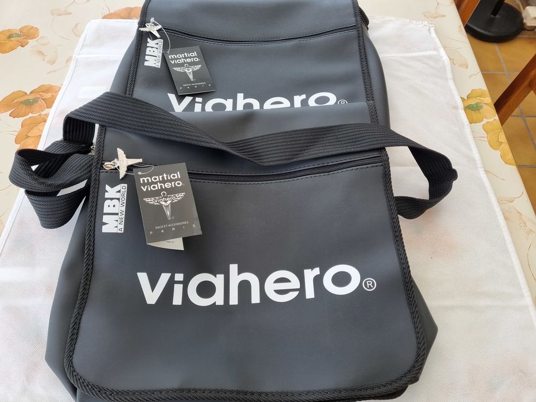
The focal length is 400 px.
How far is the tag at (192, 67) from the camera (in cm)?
60.0
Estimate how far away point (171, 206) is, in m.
0.433
